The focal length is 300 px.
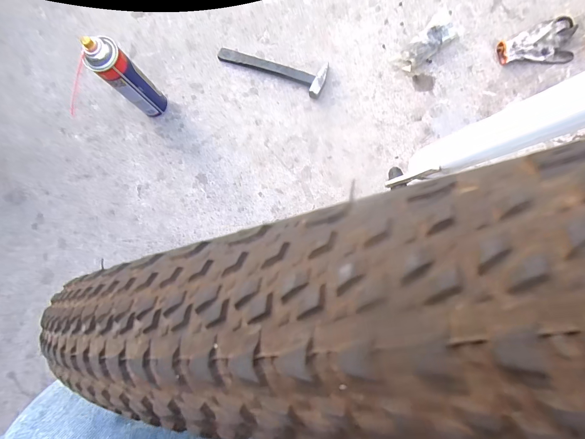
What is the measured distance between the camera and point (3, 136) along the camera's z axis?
73.9 centimetres

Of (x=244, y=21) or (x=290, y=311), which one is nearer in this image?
(x=290, y=311)

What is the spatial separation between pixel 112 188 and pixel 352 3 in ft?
2.39

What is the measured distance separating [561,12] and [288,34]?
0.63 metres

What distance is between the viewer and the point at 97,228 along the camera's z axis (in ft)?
2.40

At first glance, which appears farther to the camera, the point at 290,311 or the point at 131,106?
the point at 131,106

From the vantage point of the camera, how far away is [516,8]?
700mm

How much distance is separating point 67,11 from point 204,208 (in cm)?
60.3

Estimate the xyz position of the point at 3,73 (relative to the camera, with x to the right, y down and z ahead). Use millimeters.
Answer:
(-705, -356, 732)

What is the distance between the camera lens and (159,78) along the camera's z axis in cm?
73.7

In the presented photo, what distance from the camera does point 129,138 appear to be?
732mm

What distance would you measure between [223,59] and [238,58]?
0.04 meters

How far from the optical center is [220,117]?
2.381 ft

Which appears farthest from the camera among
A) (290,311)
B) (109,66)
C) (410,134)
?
(410,134)

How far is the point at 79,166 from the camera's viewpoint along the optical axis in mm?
735

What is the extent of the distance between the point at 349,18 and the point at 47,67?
0.75m

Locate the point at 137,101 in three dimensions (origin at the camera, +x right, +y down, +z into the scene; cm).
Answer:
(-33.4, -25.5, 64.9)

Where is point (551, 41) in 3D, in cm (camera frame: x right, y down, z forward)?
(56.9, -39.1, 66.2)

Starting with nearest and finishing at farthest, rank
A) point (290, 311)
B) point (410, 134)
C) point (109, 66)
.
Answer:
point (290, 311) < point (109, 66) < point (410, 134)

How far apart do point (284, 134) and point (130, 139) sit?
1.231 ft

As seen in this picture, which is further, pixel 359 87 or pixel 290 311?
pixel 359 87

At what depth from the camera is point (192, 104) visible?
28.65 inches

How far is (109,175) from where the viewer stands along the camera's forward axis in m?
0.73
